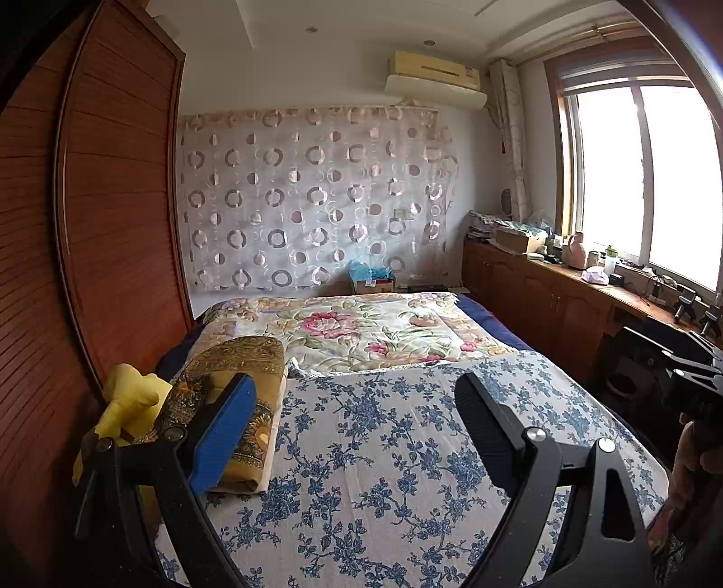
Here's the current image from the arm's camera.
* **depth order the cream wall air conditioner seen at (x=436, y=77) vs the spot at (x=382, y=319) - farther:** The cream wall air conditioner seen at (x=436, y=77)
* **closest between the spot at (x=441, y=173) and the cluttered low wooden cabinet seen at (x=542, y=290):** The cluttered low wooden cabinet seen at (x=542, y=290)
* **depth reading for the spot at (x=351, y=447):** 0.3 m
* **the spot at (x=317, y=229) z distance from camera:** 2.0 m
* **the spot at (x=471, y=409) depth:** 0.1 m
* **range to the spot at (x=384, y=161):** 1.9 m
